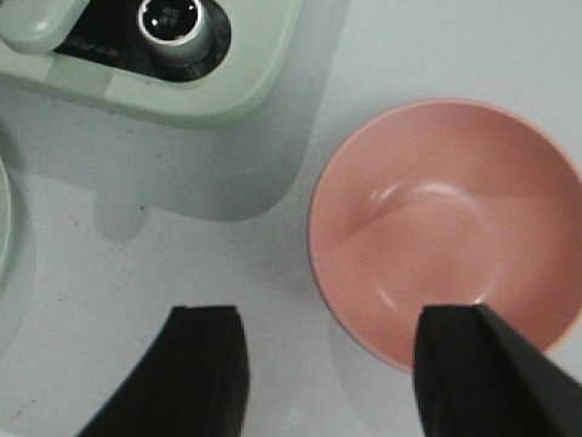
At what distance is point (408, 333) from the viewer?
0.983 feet

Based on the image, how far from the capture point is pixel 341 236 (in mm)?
314

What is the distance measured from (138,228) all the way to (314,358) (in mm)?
122

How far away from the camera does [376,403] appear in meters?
0.312

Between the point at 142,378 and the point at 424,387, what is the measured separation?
0.045 meters

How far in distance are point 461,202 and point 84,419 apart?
0.227 meters

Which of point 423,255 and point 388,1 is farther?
point 388,1

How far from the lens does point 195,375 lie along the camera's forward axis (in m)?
0.088

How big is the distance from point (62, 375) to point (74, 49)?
17.0 centimetres

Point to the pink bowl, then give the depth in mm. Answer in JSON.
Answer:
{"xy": [454, 228], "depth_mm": 311}

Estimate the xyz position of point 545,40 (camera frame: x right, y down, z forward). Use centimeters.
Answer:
(15.2, -10.6, 34.4)

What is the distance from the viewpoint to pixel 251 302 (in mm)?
328

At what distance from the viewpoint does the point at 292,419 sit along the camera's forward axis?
31.4cm

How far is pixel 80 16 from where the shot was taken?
303mm

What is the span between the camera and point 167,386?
8.6 cm

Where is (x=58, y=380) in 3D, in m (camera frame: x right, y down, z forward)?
(-0.122, 0.085, 0.327)

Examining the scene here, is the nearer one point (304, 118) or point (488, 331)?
point (488, 331)
